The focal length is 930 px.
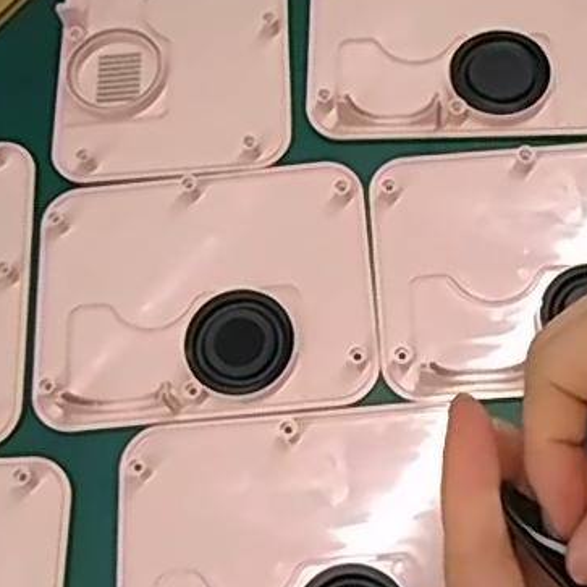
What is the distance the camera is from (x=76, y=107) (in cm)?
38.7

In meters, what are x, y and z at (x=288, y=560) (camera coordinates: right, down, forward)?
(-0.001, 0.089, 0.315)

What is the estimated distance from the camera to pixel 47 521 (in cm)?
32.7

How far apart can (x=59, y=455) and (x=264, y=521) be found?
0.077 m

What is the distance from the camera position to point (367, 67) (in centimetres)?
37.9

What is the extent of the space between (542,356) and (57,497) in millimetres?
184

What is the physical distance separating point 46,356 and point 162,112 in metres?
0.111

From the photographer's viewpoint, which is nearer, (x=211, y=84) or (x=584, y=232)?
(x=584, y=232)

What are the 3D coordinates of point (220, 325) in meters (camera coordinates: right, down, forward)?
(-0.026, 0.012, 0.338)

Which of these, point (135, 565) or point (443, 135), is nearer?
point (135, 565)

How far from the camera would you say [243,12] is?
0.393 meters

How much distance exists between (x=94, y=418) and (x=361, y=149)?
143 millimetres

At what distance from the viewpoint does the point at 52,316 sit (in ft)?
1.161

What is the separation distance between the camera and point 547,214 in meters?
0.347

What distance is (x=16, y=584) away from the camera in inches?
12.66

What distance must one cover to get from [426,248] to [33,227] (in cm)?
15.4

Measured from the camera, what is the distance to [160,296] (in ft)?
1.160

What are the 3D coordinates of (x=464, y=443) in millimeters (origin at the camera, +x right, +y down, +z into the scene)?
(45, 39, 243)

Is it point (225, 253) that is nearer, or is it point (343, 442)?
point (343, 442)

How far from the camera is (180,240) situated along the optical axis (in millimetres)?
361
